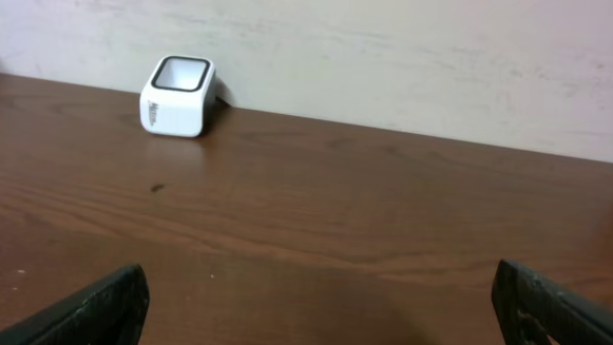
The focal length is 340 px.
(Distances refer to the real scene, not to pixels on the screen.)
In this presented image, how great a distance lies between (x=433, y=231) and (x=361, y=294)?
0.432 feet

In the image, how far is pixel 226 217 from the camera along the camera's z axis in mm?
362

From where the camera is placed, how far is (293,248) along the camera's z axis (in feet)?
1.097

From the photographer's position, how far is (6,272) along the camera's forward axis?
279 millimetres

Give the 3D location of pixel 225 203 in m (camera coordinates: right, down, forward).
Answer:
(-0.090, 0.034, 0.383)

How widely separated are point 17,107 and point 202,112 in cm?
29.8

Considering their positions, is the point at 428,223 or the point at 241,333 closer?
the point at 241,333

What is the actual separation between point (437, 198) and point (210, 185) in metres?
0.284

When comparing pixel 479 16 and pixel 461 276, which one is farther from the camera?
pixel 479 16

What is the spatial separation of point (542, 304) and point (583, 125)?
2.144 feet

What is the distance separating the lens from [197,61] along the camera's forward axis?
1.744 feet

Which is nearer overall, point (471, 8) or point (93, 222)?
point (93, 222)

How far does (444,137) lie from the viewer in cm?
60.2

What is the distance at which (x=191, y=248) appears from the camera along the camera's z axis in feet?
1.054

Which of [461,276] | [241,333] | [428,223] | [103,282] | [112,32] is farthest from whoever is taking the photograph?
[112,32]

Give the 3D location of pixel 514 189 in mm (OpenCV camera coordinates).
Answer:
(295, 24, 477)

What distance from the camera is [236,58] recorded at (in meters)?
0.574

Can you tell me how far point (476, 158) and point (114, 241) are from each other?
0.516 m

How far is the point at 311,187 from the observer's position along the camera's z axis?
0.427 meters

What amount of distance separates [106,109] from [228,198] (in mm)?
314

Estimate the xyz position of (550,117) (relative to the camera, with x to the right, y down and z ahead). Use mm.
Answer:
(412, -93, 563)

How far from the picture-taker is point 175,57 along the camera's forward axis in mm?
534

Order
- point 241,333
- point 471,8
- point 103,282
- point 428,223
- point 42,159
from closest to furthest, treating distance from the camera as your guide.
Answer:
point 103,282
point 241,333
point 428,223
point 42,159
point 471,8
